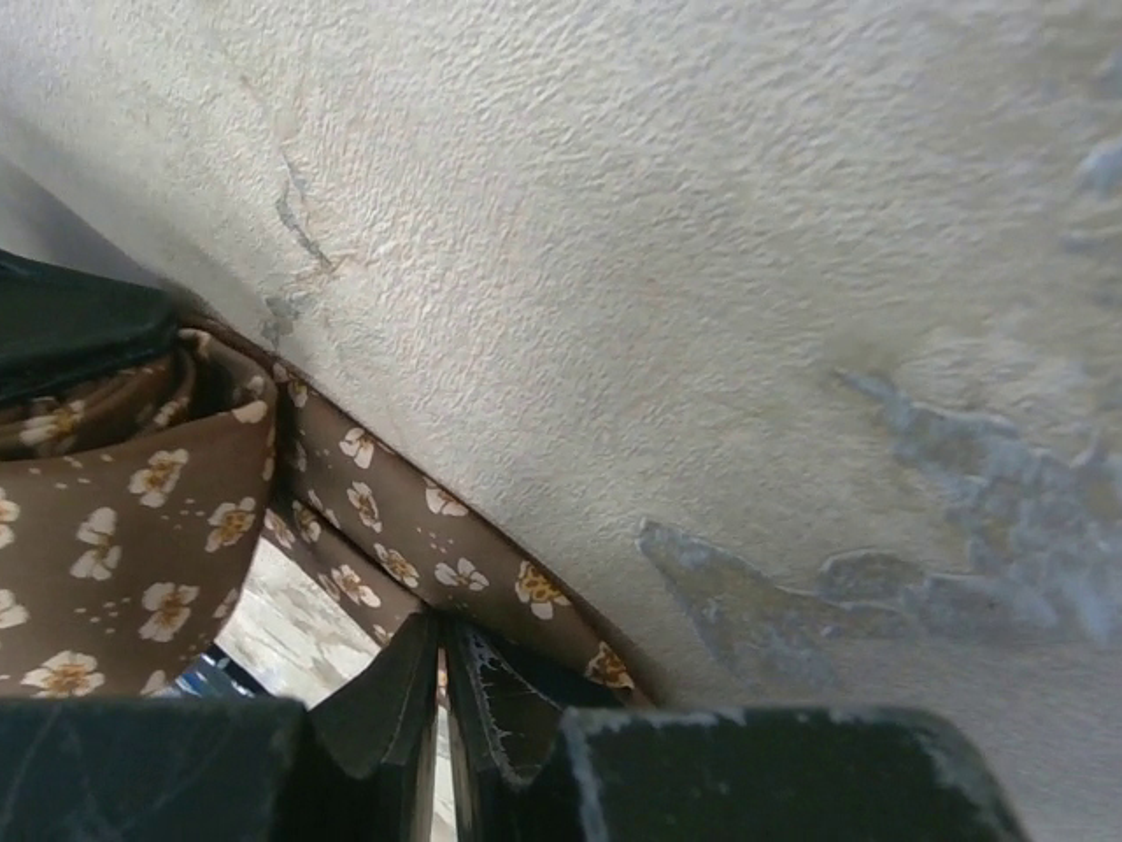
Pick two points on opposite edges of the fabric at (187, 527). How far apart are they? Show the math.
Physical size ~ 5.9 cm
Edge pixels: (183, 332), (191, 658)
Size in the image = sqrt((191 - 183)**2 + (658 - 332)**2) = 326 px
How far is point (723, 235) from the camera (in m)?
0.067
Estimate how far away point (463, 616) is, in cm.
13.5
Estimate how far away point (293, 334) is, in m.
0.124
